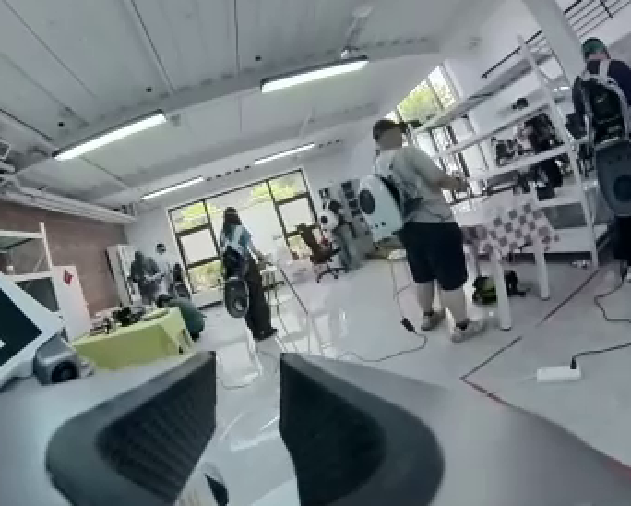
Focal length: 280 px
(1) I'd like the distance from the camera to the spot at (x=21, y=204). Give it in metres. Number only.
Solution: 2.235
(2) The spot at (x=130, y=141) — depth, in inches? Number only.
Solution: 108.8
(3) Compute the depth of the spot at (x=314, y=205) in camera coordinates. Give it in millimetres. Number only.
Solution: 5161
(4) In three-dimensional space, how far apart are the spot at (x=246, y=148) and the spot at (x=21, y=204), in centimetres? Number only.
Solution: 337.5
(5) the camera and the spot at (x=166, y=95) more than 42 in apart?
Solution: Yes.
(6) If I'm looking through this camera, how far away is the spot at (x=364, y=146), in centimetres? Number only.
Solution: 529.4
